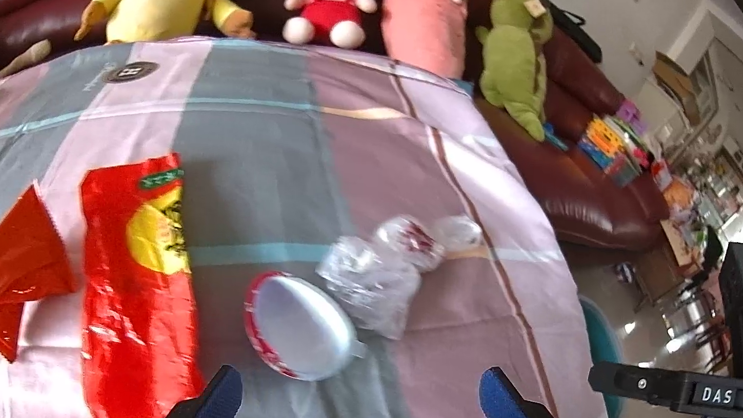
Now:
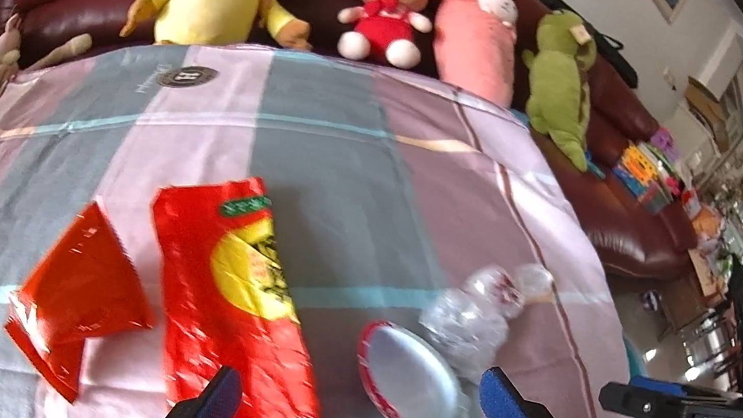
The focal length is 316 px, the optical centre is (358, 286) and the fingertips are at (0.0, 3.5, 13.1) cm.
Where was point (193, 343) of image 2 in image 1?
[104, 298]
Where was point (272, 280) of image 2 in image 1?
[173, 239]
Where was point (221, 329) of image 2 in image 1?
[128, 286]
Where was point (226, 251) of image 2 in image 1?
[140, 218]
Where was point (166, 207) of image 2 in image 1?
[92, 185]
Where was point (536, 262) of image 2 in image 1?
[463, 215]
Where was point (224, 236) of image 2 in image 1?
[140, 206]
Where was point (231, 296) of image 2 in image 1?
[140, 257]
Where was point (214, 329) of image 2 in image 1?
[122, 286]
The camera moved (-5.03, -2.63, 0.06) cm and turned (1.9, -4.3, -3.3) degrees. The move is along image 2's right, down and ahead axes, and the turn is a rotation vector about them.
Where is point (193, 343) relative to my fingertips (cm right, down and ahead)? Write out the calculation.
In image 1: (104, 298)
Lens distortion: too large to triangulate
Depth ≈ 15.0 cm
Right of the camera ≈ -8.7 cm
Down from the camera ≈ 3.0 cm
From the fingertips = (right, down, depth) − fingertips = (-8.7, 3.0, 15.0) − (0.0, 3.5, 13.1) = (-8.7, -0.5, 1.9) cm
Between the fingers? no
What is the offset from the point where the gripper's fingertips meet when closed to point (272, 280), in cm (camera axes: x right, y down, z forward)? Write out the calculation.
In image 1: (173, 239)
Lens distortion: too large to triangulate
Depth ≈ 18.1 cm
Right of the camera = (x − centre x) × depth ÷ focal length = (272 − 358) × 18.1 ÷ 316 = -4.9 cm
Down from the camera = (y − centre y) × depth ÷ focal length = (280 − 286) × 18.1 ÷ 316 = -0.3 cm
From the fingertips = (right, down, depth) − fingertips = (-4.9, -0.3, 18.1) − (0.0, 3.5, 13.1) = (-4.9, -3.8, 5.0) cm
Between the fingers? no
